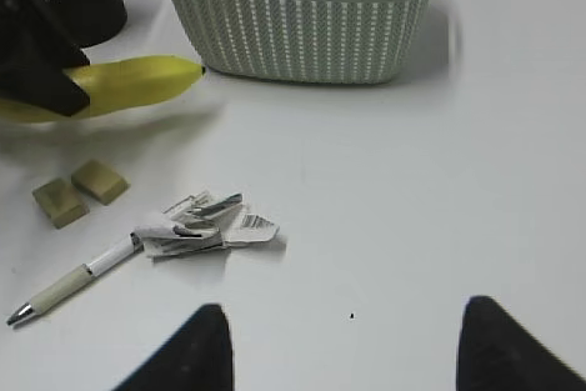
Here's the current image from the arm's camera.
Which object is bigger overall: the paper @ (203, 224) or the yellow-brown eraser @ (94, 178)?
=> The paper.
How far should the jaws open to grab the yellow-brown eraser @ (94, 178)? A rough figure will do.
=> 1 inch.
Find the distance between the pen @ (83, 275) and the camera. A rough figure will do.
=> 15 inches.
